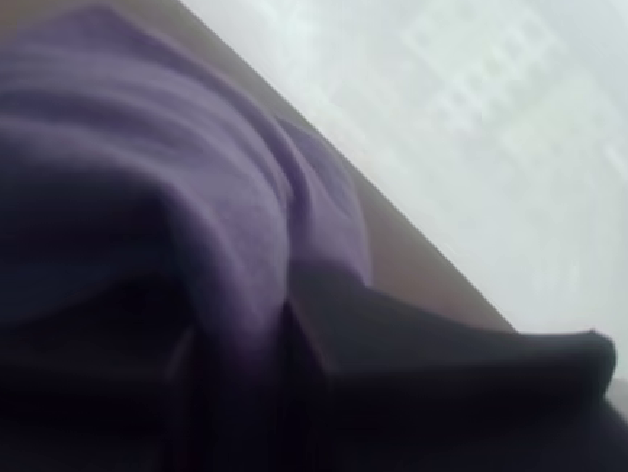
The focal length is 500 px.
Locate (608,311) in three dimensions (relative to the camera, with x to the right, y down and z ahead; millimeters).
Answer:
(374, 113, 552)

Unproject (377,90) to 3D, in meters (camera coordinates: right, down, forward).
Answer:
(0.069, -0.149, 0.503)

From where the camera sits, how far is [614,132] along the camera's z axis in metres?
0.467

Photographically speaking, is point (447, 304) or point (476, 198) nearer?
point (447, 304)

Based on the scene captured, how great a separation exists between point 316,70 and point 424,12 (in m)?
0.129

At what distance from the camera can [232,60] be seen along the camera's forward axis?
360mm

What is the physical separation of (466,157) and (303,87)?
7.50 inches

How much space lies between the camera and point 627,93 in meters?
0.447

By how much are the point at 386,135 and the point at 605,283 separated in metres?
0.333

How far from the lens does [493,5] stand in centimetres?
44.5

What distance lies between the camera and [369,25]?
0.484 metres

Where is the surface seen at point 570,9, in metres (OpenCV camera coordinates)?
(0.275, -0.216, 0.428)

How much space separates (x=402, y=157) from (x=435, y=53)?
11.5 cm

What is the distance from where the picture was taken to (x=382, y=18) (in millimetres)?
477

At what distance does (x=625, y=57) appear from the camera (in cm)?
43.1

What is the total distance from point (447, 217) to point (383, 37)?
20.8 cm

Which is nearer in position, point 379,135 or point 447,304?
point 447,304

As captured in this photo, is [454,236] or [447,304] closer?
[447,304]

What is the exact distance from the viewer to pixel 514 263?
55.3cm

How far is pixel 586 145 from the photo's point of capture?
0.481m

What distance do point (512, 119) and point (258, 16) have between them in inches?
11.65
